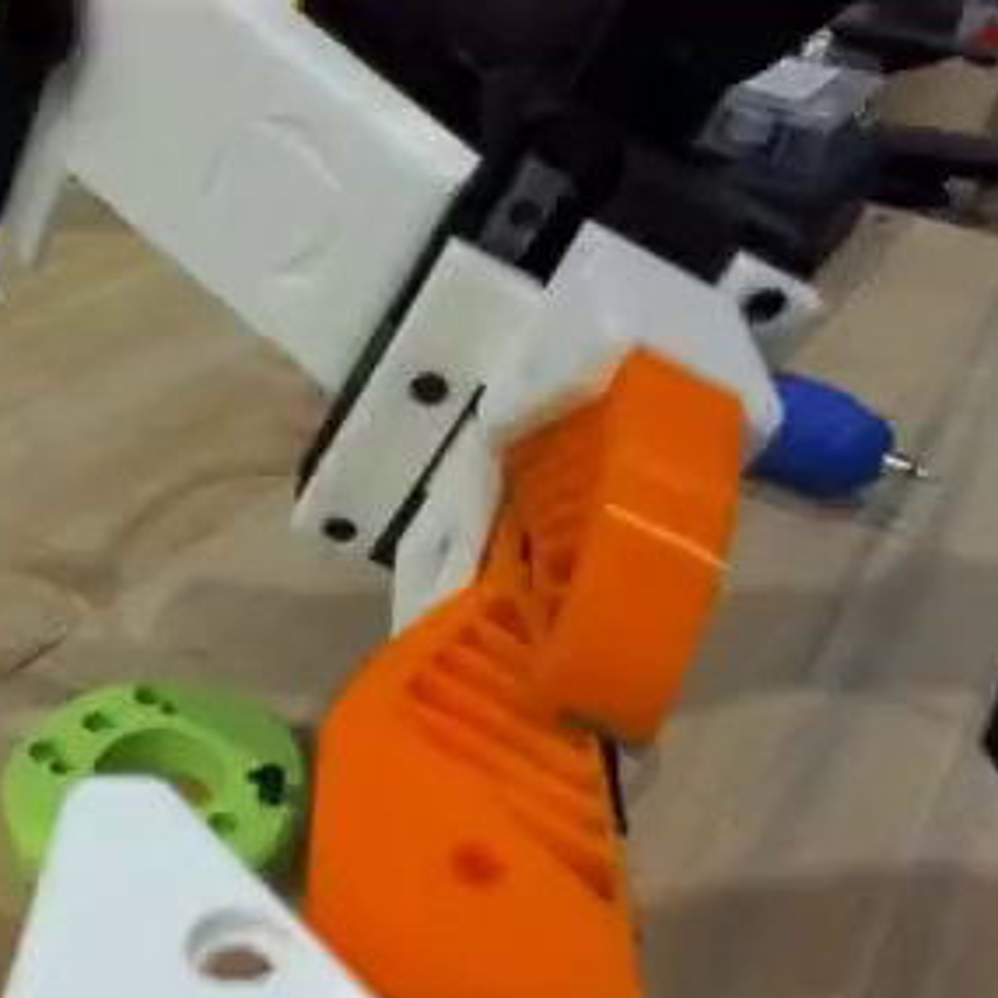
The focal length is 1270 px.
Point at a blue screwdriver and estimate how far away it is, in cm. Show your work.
Pixel: (828, 453)
Edge pixels: (830, 500), (864, 404)
Span in the image = √((864 − 830)² + (500 − 404)²) = 102 px
True span ≈ 4.3 cm
Distance = focal length × true span ÷ span in the image = 1270 × 4.3 ÷ 102 = 53.5 cm
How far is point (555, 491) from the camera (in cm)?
18.6
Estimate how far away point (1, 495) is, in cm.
52.1
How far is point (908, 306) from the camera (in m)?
0.771
